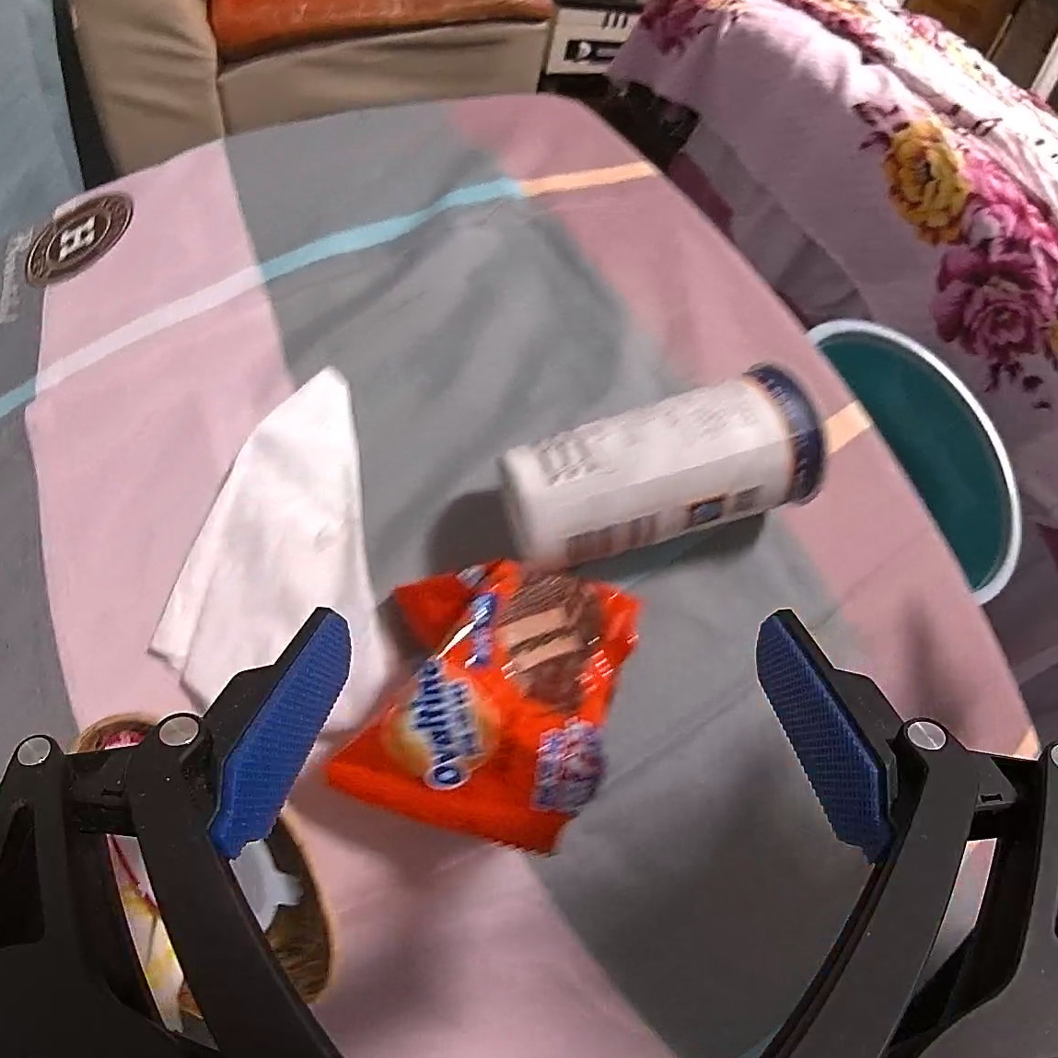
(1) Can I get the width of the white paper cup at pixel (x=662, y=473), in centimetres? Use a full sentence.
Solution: The span of the white paper cup at pixel (x=662, y=473) from edge to edge is 4.4 centimetres.
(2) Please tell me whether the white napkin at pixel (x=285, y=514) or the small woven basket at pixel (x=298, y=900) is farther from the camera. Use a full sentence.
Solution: Of the two, the white napkin at pixel (x=285, y=514) and the small woven basket at pixel (x=298, y=900), the farther is the white napkin.
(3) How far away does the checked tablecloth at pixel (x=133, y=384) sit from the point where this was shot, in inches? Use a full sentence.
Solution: The distance from the camera to the checked tablecloth at pixel (x=133, y=384) is 7.9 inches.
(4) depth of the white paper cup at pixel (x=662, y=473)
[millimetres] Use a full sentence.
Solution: From where the picture was taken, the white paper cup at pixel (x=662, y=473) is about 173 millimetres away.
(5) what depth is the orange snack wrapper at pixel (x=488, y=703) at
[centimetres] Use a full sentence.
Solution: Relative to the camera, the orange snack wrapper at pixel (x=488, y=703) sits at a depth of 13.1 centimetres.
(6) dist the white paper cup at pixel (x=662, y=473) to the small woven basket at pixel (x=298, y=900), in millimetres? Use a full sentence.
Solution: The white paper cup at pixel (x=662, y=473) and the small woven basket at pixel (x=298, y=900) sit about 167 millimetres from each other.
